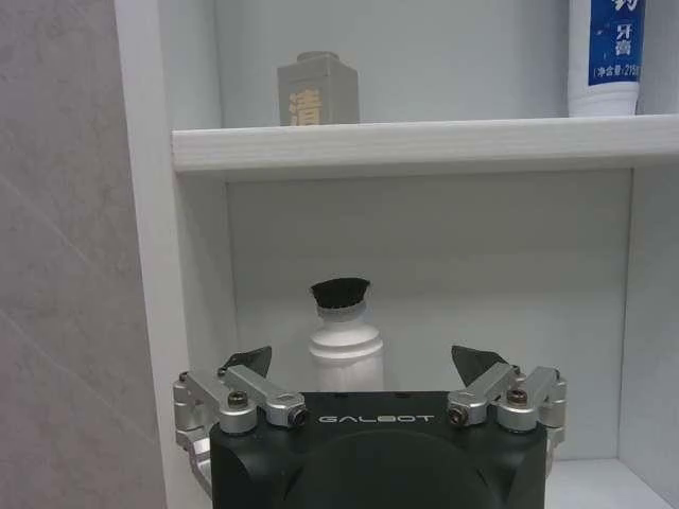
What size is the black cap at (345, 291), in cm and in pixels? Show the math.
Actual size: about 2.8 cm
Endpoints: (316, 298), (368, 287)
Size in pixels = sqrt((368 - 316)^2 + (298 - 287)^2) = 53 px
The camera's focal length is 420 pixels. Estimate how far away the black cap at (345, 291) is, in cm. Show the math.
Distance = focal length * actual size / size in pixels = 420 * 2.8 / 53 = 22.2 cm
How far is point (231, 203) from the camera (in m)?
0.270
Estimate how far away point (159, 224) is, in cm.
17.4
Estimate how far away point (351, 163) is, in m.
0.182
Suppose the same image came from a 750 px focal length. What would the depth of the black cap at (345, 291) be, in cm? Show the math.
Distance = focal length * actual size / size in pixels = 750 * 2.8 / 53 = 39.6 cm
